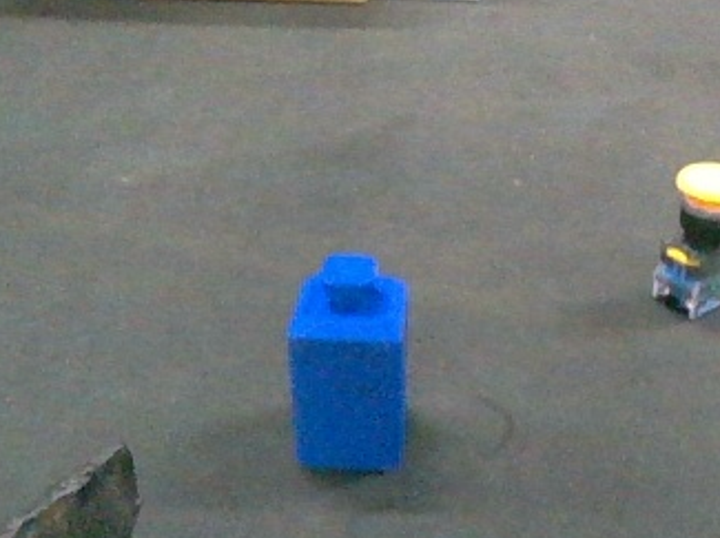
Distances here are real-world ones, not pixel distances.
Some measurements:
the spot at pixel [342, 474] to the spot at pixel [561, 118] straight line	0.505 m
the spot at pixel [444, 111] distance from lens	0.813 m
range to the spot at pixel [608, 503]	0.375 m
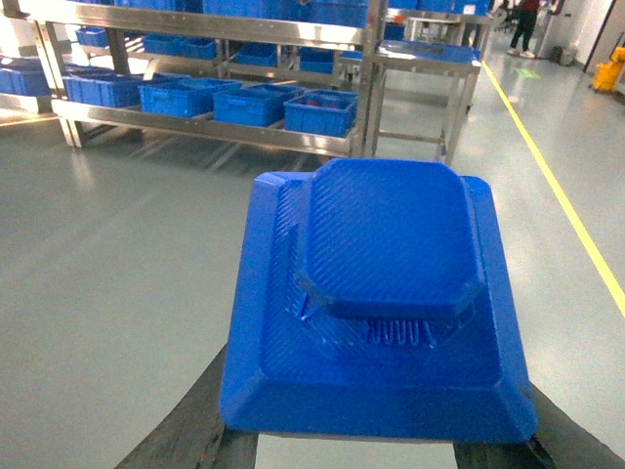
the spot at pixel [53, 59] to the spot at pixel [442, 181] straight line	2.993 m
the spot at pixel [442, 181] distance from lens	0.071 m
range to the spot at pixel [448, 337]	0.066 m
